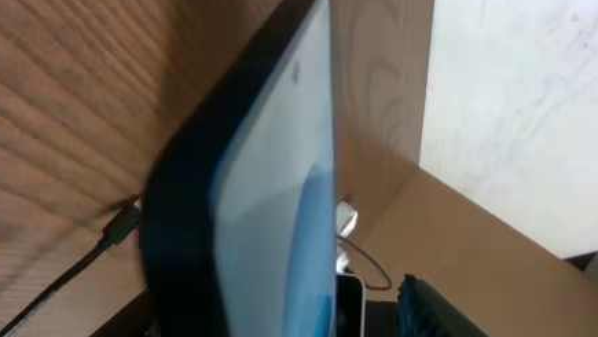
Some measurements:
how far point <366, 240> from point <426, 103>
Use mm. Best guess: 416 millimeters.
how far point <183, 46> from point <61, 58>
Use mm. Best guess: 61 millimeters.
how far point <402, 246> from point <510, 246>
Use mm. Best guess: 228 millimeters.
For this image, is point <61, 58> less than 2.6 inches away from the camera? No.
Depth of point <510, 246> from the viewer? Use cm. Around 96.7 centimeters.
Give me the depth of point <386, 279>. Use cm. Its depth is about 101.0 centimeters.
